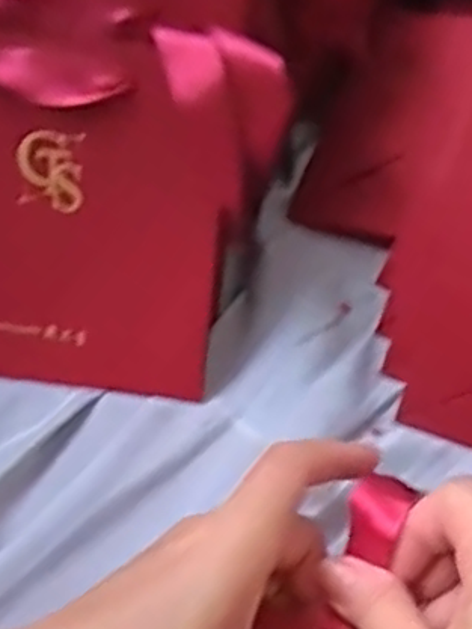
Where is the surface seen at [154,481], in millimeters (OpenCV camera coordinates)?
(-32, 67, 353)

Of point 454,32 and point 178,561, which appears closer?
point 178,561

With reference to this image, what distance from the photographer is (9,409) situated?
37.4 centimetres

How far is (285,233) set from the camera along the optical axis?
429 mm

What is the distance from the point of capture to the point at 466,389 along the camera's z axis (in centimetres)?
36.1

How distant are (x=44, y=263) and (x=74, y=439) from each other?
77 mm

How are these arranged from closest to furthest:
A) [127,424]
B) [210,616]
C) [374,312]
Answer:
[210,616], [127,424], [374,312]

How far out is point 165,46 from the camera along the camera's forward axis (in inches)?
12.99

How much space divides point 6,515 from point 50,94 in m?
0.164

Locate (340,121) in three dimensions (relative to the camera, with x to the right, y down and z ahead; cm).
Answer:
(5.4, -10.0, 46.7)

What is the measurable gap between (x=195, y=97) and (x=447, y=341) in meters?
0.141

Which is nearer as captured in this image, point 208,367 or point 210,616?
point 210,616

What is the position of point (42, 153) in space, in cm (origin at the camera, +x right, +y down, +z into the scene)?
(-7.8, -6.5, 36.8)

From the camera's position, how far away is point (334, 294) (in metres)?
0.407

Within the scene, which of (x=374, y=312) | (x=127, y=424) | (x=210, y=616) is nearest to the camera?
(x=210, y=616)

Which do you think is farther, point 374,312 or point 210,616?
point 374,312

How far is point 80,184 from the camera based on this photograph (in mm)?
372

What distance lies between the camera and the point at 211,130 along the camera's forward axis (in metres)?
0.348

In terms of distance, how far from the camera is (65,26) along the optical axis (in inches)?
14.84

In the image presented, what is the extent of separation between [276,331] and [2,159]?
5.29 inches

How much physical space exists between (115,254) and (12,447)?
9.2cm

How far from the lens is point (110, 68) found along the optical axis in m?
0.352
